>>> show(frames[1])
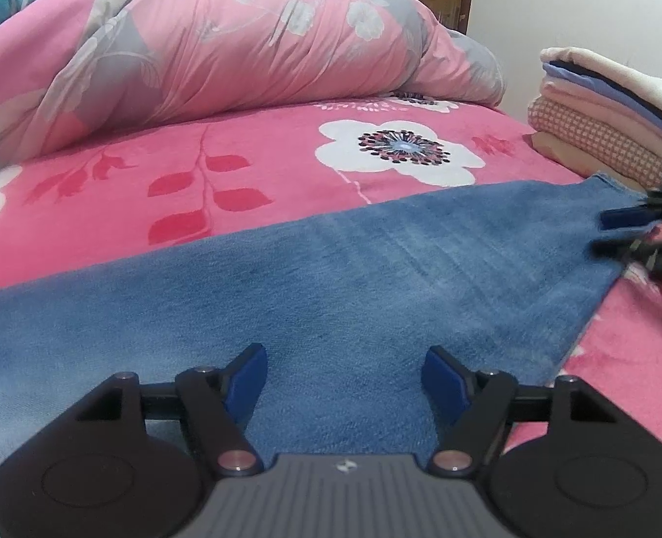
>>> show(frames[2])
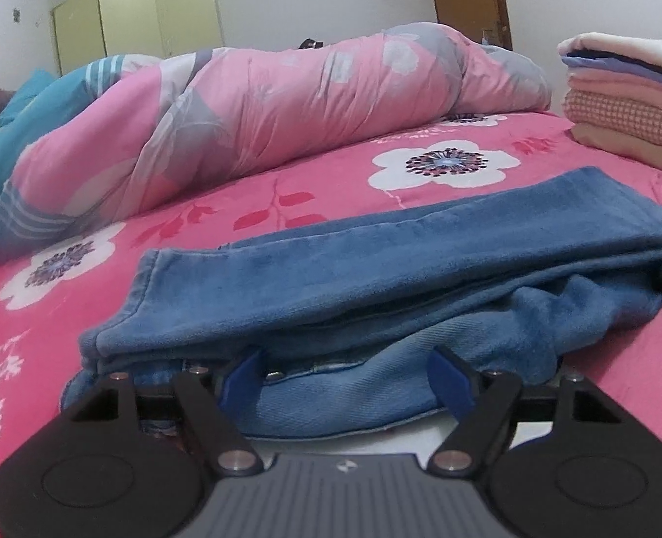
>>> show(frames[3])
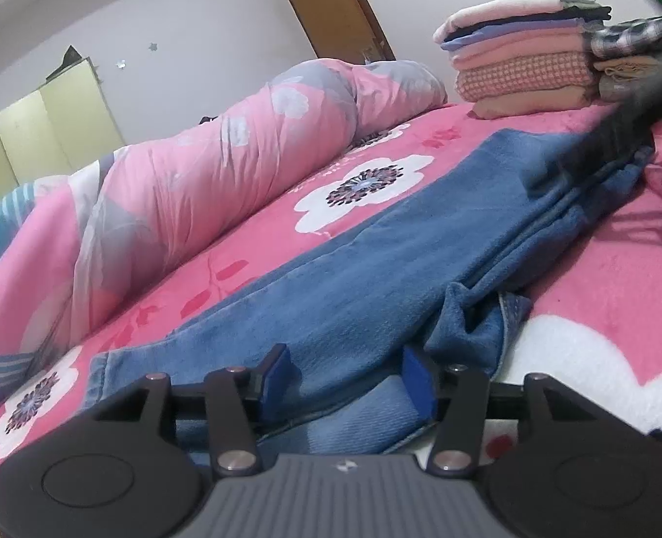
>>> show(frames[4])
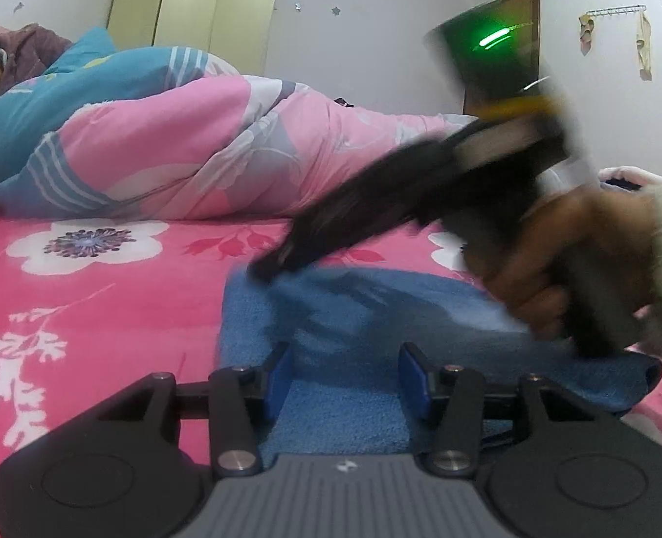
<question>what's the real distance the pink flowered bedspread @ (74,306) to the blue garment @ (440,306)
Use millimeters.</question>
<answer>291 millimetres</answer>
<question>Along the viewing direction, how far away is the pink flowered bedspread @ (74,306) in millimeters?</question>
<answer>255 millimetres</answer>
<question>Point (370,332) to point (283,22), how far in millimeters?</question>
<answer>2601 millimetres</answer>
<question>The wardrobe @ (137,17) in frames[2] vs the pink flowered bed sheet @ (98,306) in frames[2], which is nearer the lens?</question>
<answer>The pink flowered bed sheet</answer>
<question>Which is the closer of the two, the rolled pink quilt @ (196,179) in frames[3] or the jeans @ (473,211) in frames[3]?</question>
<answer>The jeans</answer>
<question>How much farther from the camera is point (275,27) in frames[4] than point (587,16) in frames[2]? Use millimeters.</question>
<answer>1027 millimetres</answer>
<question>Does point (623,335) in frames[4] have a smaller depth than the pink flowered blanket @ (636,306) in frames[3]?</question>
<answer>No</answer>
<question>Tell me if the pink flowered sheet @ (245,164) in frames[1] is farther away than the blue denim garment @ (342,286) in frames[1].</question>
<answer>Yes</answer>
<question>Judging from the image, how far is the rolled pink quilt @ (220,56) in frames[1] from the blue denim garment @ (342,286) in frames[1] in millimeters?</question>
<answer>431 millimetres</answer>
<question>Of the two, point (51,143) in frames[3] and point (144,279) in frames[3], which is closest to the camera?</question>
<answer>Point (144,279) in frames[3]</answer>
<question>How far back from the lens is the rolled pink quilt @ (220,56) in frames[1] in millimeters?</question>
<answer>443 millimetres</answer>
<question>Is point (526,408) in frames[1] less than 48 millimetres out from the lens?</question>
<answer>No</answer>
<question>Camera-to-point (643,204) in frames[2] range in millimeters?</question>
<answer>233 millimetres</answer>
